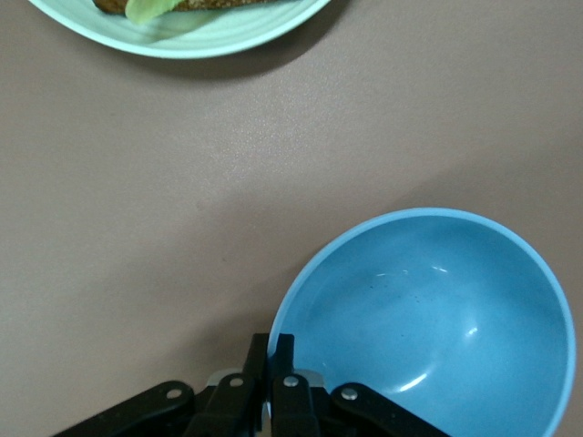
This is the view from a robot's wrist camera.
1. Say how far the spot at (433, 153) is from the green plate located at (228, 32). Round it.
That's roughly 12 cm.
2. In this picture, how far from the camera is the green plate located at (228, 32)? Round it.
17 cm from the camera.
3. The spot at (433, 153) or the spot at (285, 327), farther from camera?
The spot at (433, 153), it's more distant.
4. What is the distance between the spot at (442, 106) and the spot at (376, 70), measured point to point? Round it.
Estimated: 4 cm.
